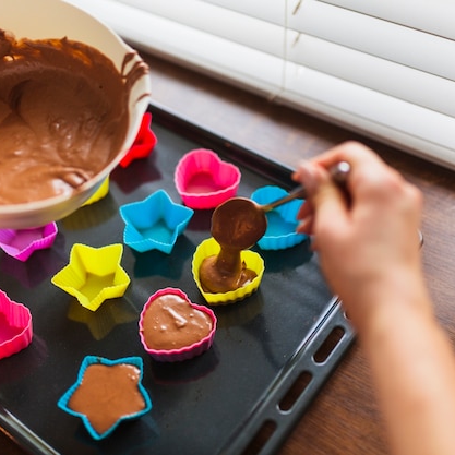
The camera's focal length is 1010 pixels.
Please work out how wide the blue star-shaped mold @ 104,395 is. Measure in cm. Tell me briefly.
I'd put it at 6.3 cm.
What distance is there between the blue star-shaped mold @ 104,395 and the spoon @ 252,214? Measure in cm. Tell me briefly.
It comes to 17.9 cm.
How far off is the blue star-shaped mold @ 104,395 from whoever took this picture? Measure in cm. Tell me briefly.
I'd estimate 75.1 cm.
